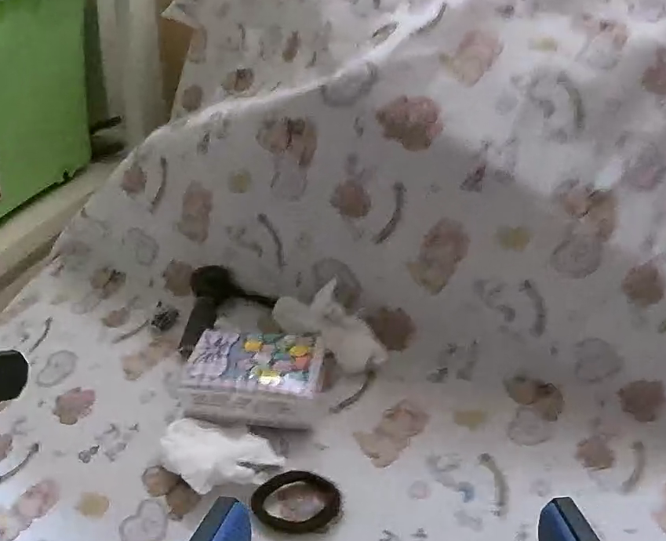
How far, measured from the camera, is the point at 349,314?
1.034ft

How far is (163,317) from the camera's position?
329 mm

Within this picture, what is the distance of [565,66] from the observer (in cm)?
24.3

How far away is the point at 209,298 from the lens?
0.34m

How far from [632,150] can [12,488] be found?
1.313ft

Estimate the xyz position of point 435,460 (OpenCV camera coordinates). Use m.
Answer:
(0.052, 0.097, 0.229)

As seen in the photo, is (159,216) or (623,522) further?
(159,216)

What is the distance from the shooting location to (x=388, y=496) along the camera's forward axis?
8.36 inches

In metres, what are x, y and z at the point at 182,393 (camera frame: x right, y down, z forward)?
(-0.081, 0.062, 0.240)

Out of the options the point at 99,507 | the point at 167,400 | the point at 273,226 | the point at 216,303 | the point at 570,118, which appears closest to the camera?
the point at 99,507

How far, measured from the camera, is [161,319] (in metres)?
0.33

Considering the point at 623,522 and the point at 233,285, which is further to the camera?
the point at 233,285

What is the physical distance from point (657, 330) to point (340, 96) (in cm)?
21.5

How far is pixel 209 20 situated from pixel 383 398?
423 millimetres

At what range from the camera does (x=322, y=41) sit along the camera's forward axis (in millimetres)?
343

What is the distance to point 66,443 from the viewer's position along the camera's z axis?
242mm

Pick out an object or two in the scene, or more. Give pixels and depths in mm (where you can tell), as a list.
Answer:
- colourful small box (260, 379): 239 mm
- black hair tie (296, 504)
- crumpled white tissue (216, 457): 217 mm

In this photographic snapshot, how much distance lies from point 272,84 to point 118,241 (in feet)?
0.59
